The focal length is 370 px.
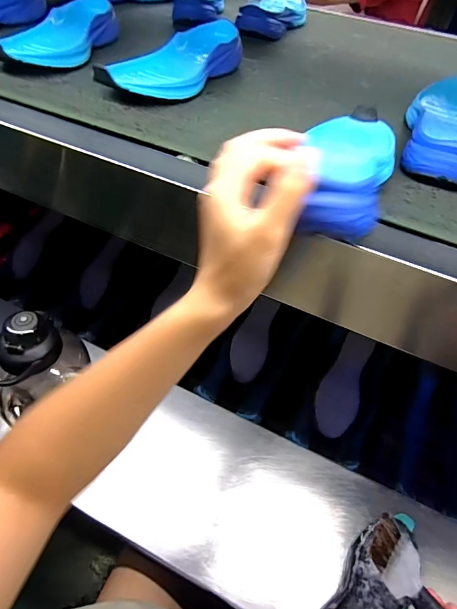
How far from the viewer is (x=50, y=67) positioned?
51.2cm

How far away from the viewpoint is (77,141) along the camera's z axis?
1.251 feet

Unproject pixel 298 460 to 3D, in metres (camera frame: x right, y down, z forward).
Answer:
(0.111, 0.249, 0.584)

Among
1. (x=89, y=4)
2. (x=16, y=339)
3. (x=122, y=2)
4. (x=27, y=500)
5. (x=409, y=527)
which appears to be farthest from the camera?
(x=122, y=2)

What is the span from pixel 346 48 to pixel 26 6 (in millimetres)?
551

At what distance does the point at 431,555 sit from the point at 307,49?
83.9 centimetres

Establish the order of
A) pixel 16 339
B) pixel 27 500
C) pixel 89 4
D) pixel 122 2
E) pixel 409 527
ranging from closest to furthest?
pixel 27 500 → pixel 16 339 → pixel 409 527 → pixel 89 4 → pixel 122 2

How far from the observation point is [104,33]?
0.603 metres

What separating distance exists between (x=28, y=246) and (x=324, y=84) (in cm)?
70.8

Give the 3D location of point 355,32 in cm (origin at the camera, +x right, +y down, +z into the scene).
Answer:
(25.4, -53.8, 75.6)

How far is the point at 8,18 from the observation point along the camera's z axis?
63.7 cm

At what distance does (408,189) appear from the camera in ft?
1.219

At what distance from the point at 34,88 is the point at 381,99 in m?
0.458

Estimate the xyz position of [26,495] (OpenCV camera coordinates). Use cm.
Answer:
(-12.5, 11.8, 23.1)

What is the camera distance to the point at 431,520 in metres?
0.544

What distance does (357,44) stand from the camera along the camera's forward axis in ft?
2.325

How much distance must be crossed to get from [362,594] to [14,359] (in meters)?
0.531

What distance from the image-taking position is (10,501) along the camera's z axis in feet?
0.743

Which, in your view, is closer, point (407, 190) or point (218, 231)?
point (218, 231)

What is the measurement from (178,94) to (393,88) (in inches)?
12.81

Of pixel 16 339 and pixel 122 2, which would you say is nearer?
pixel 16 339

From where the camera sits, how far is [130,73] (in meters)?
0.456
